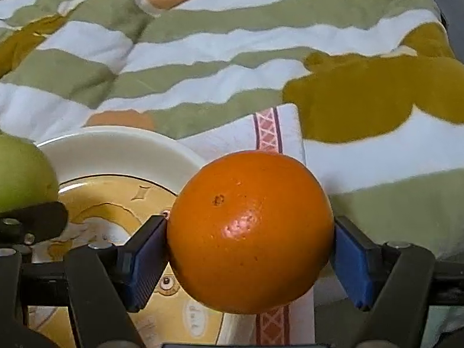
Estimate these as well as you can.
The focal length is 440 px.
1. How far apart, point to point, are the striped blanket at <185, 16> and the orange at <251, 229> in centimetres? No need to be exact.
roughly 64 centimetres
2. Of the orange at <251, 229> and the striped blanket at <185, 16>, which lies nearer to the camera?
the orange
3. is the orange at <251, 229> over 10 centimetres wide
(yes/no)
no
